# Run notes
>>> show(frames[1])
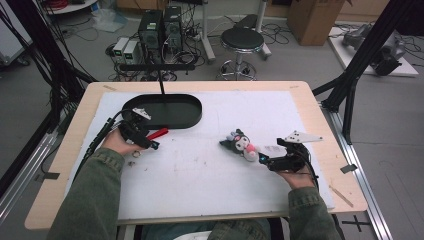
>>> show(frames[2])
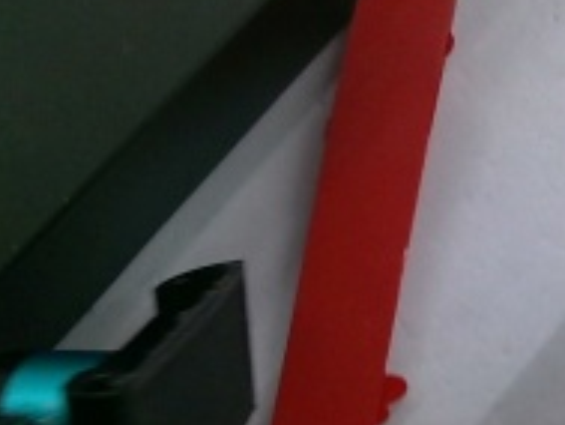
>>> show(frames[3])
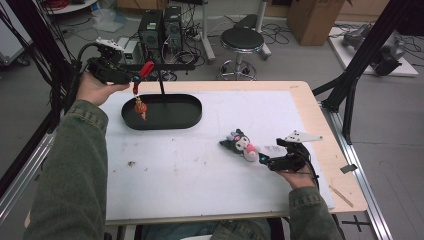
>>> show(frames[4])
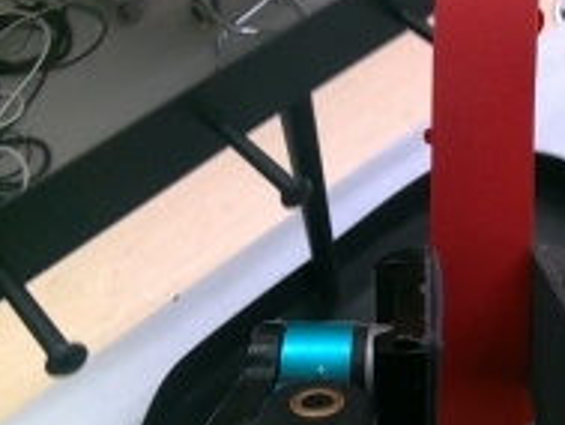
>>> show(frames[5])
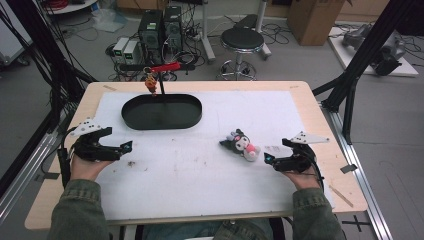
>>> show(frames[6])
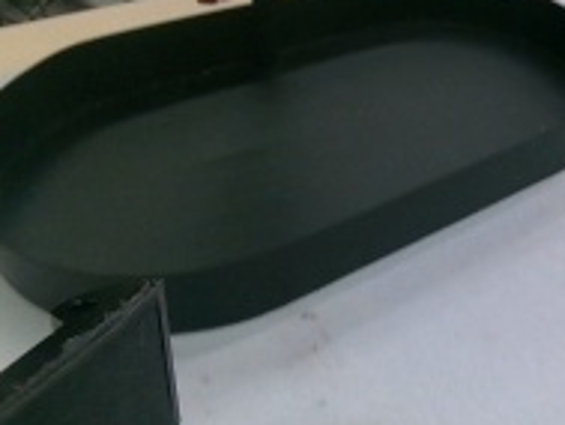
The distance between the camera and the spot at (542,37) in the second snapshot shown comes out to 12.6 cm.
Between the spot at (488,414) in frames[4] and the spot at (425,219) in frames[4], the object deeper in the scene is the spot at (425,219) in frames[4].
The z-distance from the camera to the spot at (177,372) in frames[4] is 31.1 cm.
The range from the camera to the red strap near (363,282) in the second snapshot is 10.4 cm.
